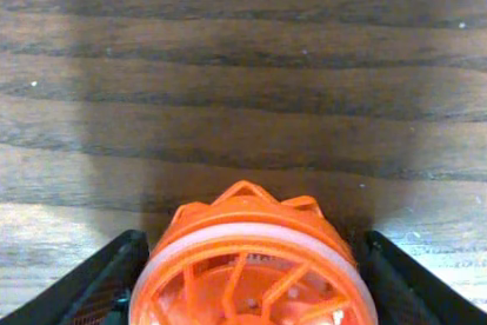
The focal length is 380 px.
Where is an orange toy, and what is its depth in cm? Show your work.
Location: (252, 264)
Edge pixels: (152, 254), (351, 254)
Size in the image = 351 - 152 = 199 px
Real size ≈ 4.1 cm
Distance = focal length · real size / size in the image = 380 · 4.1 / 199 = 7.8 cm
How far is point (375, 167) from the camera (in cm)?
9.0
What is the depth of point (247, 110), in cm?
8.7
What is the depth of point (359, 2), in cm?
7.9
